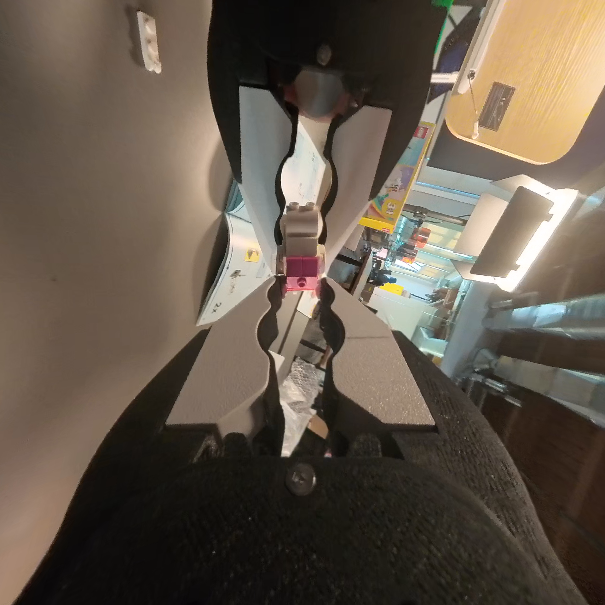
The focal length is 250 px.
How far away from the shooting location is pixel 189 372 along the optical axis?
0.078 metres

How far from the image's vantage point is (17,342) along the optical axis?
136 millimetres

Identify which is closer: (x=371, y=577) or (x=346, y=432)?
(x=371, y=577)

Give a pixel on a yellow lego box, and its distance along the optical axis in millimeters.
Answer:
(396, 190), 454 millimeters

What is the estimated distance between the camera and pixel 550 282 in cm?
377.7

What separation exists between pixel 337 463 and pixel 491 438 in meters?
0.039

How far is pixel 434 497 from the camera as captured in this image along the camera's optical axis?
47 millimetres

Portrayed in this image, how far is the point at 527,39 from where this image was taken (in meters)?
0.425

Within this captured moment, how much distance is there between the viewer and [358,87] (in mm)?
112

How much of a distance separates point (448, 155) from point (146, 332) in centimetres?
237.8

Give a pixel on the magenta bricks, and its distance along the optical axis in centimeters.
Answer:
(301, 265), 13.0 centimeters

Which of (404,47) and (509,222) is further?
(509,222)

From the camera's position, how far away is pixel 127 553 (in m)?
0.041

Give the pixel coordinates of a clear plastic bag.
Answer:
(297, 393)

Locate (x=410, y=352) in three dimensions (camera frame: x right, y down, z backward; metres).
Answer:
(0.036, 0.017, -0.085)

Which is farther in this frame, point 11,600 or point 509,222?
point 509,222

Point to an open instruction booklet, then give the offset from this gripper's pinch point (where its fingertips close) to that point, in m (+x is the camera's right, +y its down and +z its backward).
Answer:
(235, 262), offset (-0.070, -0.029, -0.113)

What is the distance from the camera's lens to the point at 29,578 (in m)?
0.196

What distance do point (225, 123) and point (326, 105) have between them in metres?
0.057

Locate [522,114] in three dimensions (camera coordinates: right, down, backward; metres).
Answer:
(0.391, -0.333, -0.450)

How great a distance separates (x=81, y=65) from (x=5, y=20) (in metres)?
0.025
